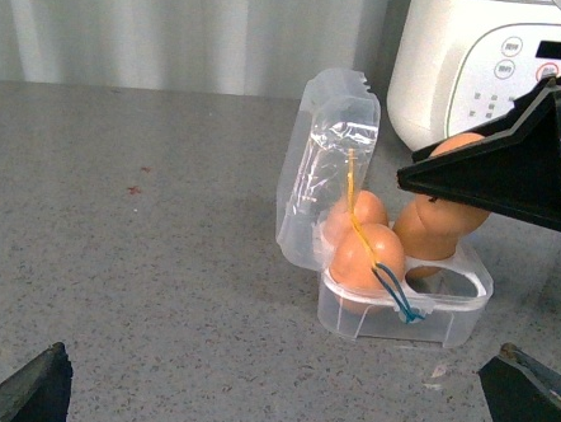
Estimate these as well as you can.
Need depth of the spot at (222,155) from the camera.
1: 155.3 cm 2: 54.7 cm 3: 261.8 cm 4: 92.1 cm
2
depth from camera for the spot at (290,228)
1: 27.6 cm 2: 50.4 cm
1
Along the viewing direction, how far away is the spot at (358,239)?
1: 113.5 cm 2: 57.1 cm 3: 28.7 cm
3
